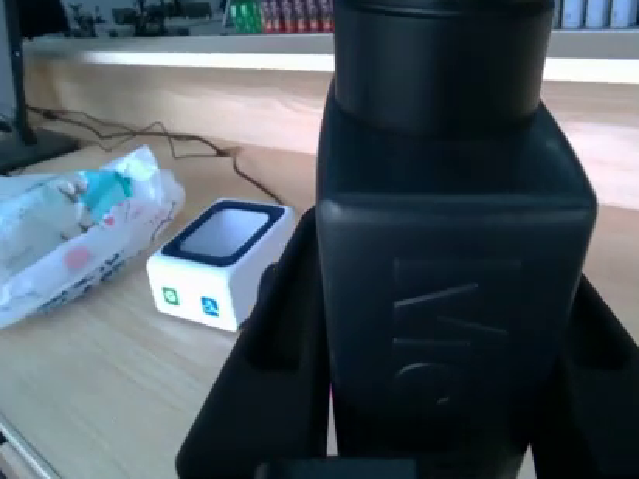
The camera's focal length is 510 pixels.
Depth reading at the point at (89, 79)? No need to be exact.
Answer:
45 inches
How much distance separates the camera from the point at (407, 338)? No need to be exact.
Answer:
3 inches
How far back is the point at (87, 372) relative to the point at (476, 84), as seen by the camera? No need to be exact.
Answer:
13 inches
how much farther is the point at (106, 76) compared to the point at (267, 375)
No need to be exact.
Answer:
40 inches
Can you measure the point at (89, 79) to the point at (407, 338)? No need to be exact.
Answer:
49 inches
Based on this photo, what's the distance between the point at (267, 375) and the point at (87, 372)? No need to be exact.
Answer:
14 inches
